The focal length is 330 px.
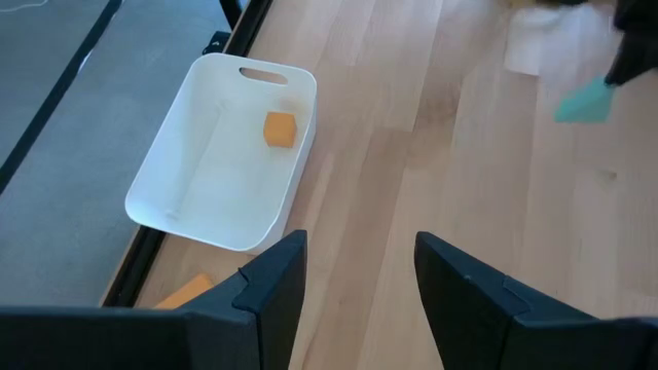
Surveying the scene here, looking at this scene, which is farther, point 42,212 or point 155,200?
point 42,212

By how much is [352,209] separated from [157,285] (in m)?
0.230

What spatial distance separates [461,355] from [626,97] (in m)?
0.505

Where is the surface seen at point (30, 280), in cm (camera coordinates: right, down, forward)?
(-113.7, 34.4, 124.1)

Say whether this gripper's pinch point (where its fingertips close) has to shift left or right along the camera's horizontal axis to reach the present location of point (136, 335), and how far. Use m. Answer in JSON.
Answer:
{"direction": "left", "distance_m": 0.031}

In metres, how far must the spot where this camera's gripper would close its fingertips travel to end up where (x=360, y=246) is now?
0.262

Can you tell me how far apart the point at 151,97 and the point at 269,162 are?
141.2cm

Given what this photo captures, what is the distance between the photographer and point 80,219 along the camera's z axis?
1.327 meters

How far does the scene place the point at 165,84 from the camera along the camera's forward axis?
1.550 m

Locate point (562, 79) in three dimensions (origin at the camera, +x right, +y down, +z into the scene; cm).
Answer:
(30.1, -14.2, 42.9)

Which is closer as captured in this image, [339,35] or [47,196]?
[339,35]

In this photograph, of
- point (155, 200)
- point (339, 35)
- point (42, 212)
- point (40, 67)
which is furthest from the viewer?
point (40, 67)

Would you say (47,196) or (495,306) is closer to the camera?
(495,306)

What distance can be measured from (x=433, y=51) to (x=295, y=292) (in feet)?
1.489

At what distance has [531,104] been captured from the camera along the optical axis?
41.9 cm

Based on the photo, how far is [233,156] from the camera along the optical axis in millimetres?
412

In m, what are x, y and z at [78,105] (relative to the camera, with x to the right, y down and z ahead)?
(-1.185, -0.390, 1.539)

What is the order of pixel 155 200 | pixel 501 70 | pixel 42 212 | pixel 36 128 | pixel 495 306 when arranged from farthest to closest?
pixel 36 128
pixel 42 212
pixel 501 70
pixel 155 200
pixel 495 306

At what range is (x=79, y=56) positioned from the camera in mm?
1658

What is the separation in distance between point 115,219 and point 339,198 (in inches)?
50.52

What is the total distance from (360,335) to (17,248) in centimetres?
158.7

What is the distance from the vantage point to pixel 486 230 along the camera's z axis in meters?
0.365

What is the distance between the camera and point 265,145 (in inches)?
16.34

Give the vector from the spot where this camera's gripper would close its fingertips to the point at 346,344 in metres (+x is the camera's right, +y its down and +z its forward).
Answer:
(0.005, 0.137, 0.223)

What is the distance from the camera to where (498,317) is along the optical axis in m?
0.062

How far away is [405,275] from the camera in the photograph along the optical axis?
35.4 centimetres

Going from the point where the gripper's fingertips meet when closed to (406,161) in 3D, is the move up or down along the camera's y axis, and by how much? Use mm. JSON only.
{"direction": "up", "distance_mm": 51}
